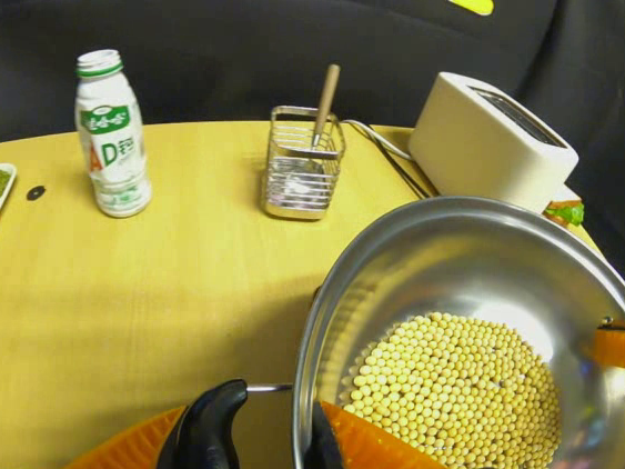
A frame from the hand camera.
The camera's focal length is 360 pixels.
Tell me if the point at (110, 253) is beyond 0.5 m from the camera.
no
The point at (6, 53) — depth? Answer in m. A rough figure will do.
approximately 0.33 m
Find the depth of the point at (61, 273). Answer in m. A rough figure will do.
approximately 0.29 m
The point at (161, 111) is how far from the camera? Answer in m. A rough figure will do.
approximately 0.56 m
